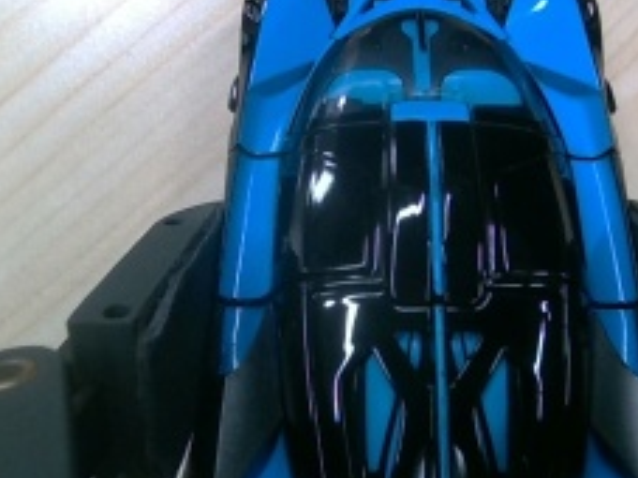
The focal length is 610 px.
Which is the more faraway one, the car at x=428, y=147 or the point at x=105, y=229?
point at x=105, y=229
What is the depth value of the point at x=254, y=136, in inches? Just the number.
3.6
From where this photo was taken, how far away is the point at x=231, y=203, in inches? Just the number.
3.5
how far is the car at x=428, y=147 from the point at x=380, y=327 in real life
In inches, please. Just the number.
1.0
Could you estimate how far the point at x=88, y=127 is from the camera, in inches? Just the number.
5.3
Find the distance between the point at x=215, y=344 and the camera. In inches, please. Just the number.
3.2
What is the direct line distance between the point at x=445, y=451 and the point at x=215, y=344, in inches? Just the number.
1.3
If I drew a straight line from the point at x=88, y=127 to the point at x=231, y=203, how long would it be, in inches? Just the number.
2.4
